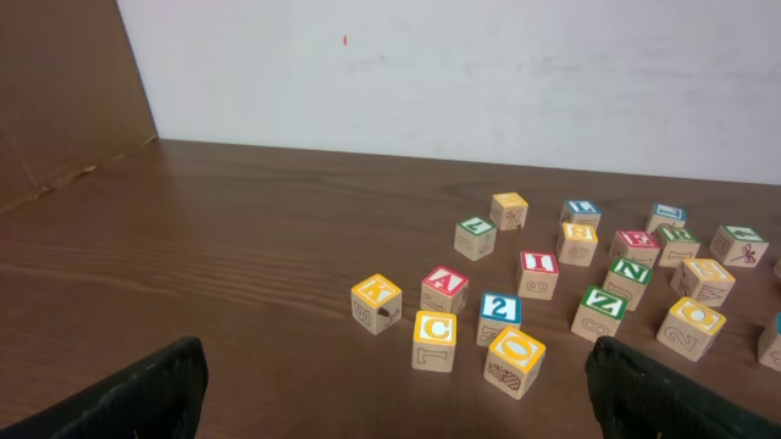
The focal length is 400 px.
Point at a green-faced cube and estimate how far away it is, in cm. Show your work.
Position in the image: (738, 244)
Opposite edges: (737, 266), (740, 227)
Span in the image = √((740 - 737)² + (266 - 227)²) = 39 px
Physical span ≈ 3.9 cm
Distance = focal length × physical span / span in the image = 400 × 3.9 / 39 = 40.0 cm
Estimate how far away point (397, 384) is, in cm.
27.7
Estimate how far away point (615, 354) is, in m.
0.09
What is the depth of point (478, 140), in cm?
59.6
